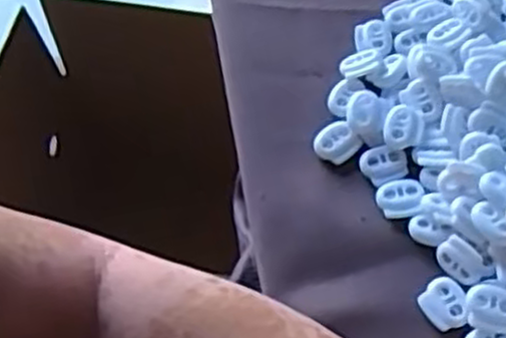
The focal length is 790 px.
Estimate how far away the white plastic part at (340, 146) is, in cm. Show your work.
Opposite edges: (319, 158), (353, 130)
Physical size ≈ 2.1 cm
Apparent size = √((353 − 319)² + (158 − 130)²) = 44 px
Distance from the camera = focal length × physical size ÷ apparent size = 790 × 2.1 ÷ 44 = 37.7 cm
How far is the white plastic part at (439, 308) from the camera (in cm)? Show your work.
Opposite edges: (443, 276), (443, 333)
Physical size ≈ 2.4 cm
Apparent size = 333 − 276 = 57 px
Distance from the camera = focal length × physical size ÷ apparent size = 790 × 2.4 ÷ 57 = 33.3 cm
